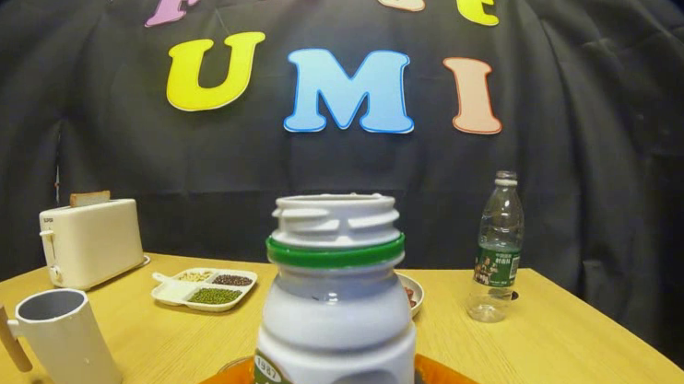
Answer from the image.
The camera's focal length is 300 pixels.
(1) What's the z-distance of the capless juice bottle at x=335, y=354 from the camera? Use centimetres. Use a full sentence.
Solution: The capless juice bottle at x=335, y=354 appears at a camera distance of 7.3 cm.
(2) What's the z-distance of the point at x=123, y=283 from the camera? Use centimetres. Use a full sentence.
Solution: The point at x=123, y=283 appears at a camera distance of 44.7 cm.
(3) What's the z-distance of the point at x=263, y=368 from the camera? Use centimetres. Use a full sentence.
Solution: The point at x=263, y=368 appears at a camera distance of 7.9 cm.
(4) What's the z-distance of the point at x=558, y=347 from the camera? Use centimetres. Use a full sentence.
Solution: The point at x=558, y=347 appears at a camera distance of 25.3 cm.
(5) What's the z-distance of the point at x=152, y=263 from the camera? Use centimetres. Use a full sentence.
Solution: The point at x=152, y=263 appears at a camera distance of 58.2 cm.
(6) What's the z-distance of the point at x=395, y=122 from the camera? Use centimetres. Use a full sentence.
Solution: The point at x=395, y=122 appears at a camera distance of 79.0 cm.
(7) the point at x=241, y=164 further than 200 cm from cam
Write 1 for yes and 0 for no.
Solution: 0
(8) At what distance from the camera does the point at x=128, y=148 appear? Use centimetres. Use a full sentence.
Solution: In this image, the depth of the point at x=128, y=148 is roughly 83.4 cm.
